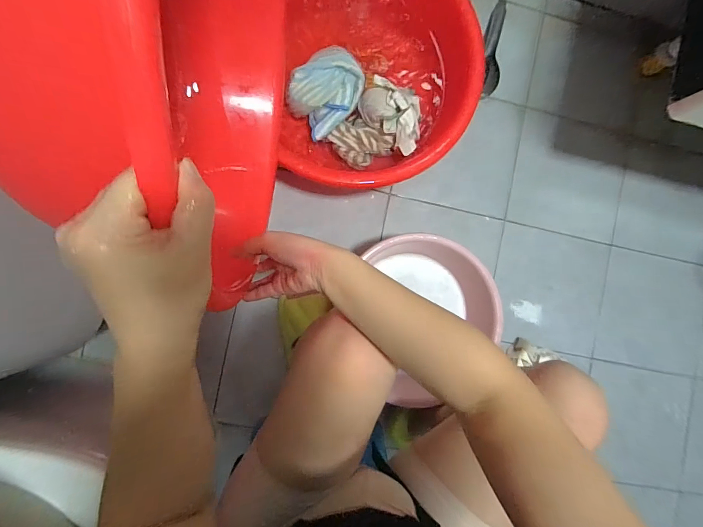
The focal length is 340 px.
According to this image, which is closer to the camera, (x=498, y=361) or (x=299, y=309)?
(x=498, y=361)

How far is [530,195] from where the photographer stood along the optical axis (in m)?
0.874

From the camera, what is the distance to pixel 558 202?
2.910 feet

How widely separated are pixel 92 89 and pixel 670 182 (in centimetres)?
123.1

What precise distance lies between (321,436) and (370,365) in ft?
0.308

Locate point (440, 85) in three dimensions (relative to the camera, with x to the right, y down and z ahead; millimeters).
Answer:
(199, -400, 769)

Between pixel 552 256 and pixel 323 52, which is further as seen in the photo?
pixel 552 256

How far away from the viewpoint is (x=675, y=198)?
2.998 feet

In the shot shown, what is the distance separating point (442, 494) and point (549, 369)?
0.218 m

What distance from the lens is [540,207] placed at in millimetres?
879

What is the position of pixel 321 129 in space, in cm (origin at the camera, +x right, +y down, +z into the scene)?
(-6.6, -29.0, 74.3)

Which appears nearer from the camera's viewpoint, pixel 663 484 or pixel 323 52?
pixel 323 52

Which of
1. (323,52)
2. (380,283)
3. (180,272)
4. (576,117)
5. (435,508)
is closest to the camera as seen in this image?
(180,272)

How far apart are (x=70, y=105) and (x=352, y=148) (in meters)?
0.574

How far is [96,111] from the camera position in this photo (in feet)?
0.780

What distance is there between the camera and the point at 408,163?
688 mm

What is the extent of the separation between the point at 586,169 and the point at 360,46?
65.8 centimetres

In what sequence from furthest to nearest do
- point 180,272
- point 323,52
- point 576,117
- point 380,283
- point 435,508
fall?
point 576,117, point 323,52, point 435,508, point 380,283, point 180,272

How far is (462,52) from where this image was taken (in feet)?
2.326

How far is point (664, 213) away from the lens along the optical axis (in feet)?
2.977

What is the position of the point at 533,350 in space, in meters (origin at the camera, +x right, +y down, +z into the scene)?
(0.440, 0.210, 0.830)

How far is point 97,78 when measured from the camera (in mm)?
229

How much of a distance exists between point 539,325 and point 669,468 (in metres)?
0.508
